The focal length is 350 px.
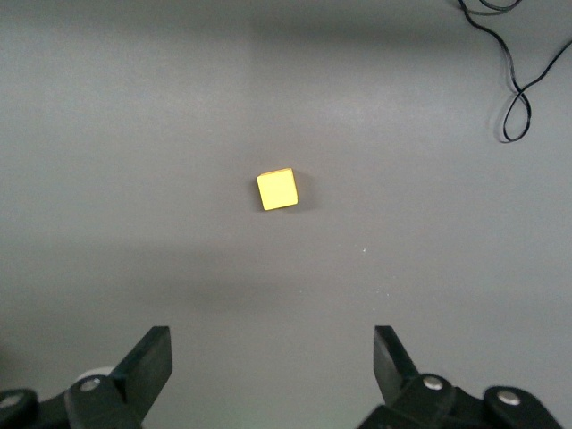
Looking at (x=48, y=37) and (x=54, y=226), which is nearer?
(x=48, y=37)

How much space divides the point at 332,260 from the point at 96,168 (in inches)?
16.17

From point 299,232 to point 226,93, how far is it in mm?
245

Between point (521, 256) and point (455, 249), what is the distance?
0.110 m

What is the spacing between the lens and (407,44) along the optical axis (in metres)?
0.508

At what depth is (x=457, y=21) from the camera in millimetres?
500

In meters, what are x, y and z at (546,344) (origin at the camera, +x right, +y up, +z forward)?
(0.444, -0.221, 0.589)

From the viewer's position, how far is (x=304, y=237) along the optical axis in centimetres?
56.6

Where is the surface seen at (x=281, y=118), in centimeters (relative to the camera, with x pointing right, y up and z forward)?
(-1.0, 15.0, 53.2)

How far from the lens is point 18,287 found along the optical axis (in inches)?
23.39

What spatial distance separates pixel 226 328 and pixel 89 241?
27.3 centimetres

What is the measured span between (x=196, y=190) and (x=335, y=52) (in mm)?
301

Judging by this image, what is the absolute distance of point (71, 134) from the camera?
54.5 centimetres

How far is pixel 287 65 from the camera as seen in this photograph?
518 millimetres

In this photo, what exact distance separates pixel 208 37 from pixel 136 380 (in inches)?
20.29

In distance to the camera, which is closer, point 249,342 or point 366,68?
point 366,68

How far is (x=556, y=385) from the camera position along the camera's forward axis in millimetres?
602

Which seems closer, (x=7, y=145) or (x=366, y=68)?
(x=366, y=68)

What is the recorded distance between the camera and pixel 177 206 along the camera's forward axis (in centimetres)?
56.1

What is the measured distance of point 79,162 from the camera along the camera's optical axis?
21.74 inches

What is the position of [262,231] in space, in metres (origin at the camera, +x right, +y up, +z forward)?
(-0.042, -0.025, 0.566)
